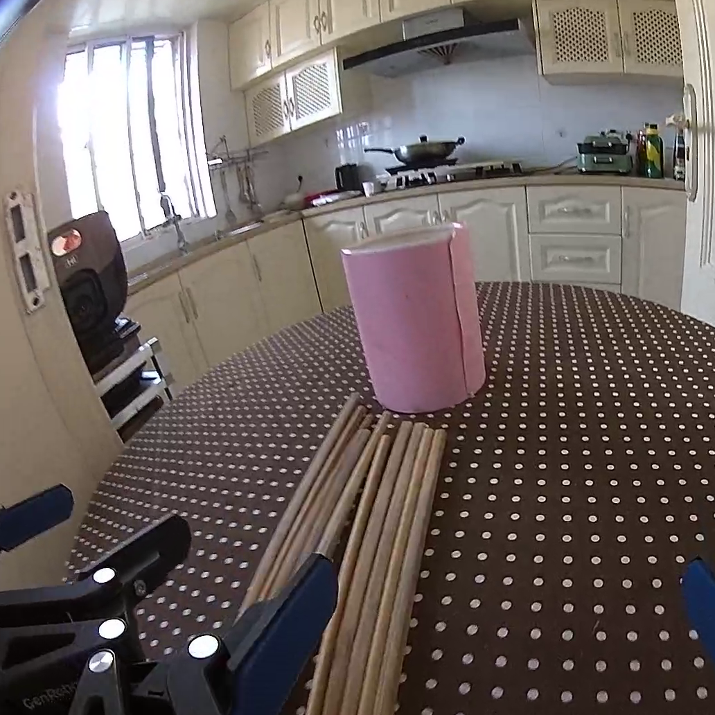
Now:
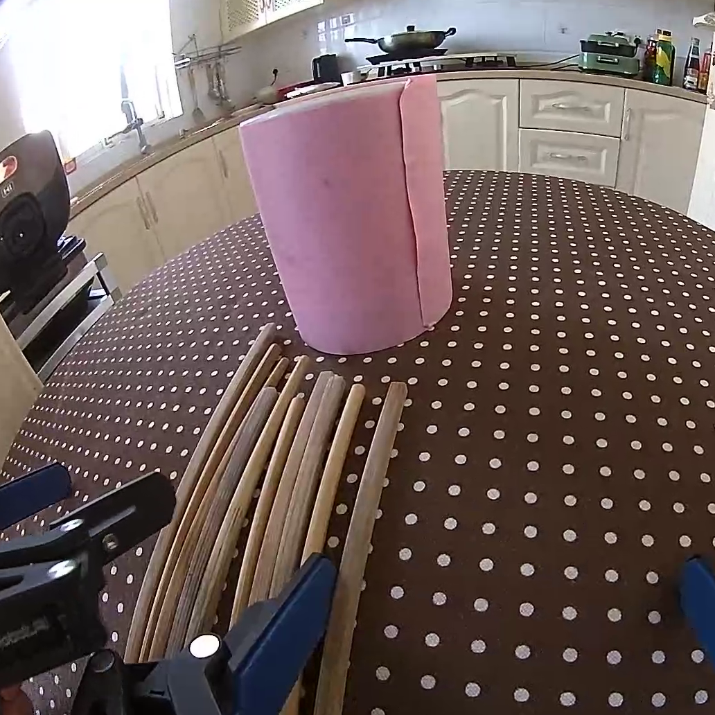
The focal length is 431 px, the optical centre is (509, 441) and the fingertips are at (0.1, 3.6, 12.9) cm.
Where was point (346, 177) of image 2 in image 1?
[419, 293]
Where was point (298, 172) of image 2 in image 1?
[390, 290]
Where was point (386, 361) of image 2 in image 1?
[444, 416]
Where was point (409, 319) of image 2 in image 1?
[458, 389]
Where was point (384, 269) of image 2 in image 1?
[441, 355]
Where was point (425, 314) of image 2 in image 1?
[468, 386]
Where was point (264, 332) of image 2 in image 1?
[351, 398]
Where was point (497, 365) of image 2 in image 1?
[520, 422]
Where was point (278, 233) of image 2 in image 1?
[373, 330]
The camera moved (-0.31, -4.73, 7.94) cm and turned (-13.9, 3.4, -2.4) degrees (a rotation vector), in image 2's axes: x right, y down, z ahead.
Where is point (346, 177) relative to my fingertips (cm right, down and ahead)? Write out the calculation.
Match in image 1: (419, 293)
Lens distortion: too large to triangulate
Estimated depth: about 11.7 cm
Right of the camera: about -5.5 cm
Down from the camera: about -8.8 cm
From the fingertips = (right, down, depth) - fingertips = (-5.5, -8.8, 11.7) - (0.1, 3.6, 12.9) = (-5.6, -12.4, -1.2) cm
Between the fingers? no
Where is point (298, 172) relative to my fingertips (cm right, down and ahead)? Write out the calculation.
Match in image 1: (390, 290)
Lens distortion: too large to triangulate
Estimated depth: about 11.2 cm
Right of the camera: about -7.2 cm
Down from the camera: about -9.1 cm
From the fingertips = (right, down, depth) - fingertips = (-7.2, -9.1, 11.2) - (0.1, 3.6, 12.9) = (-7.3, -12.7, -1.7) cm
Between the fingers? no
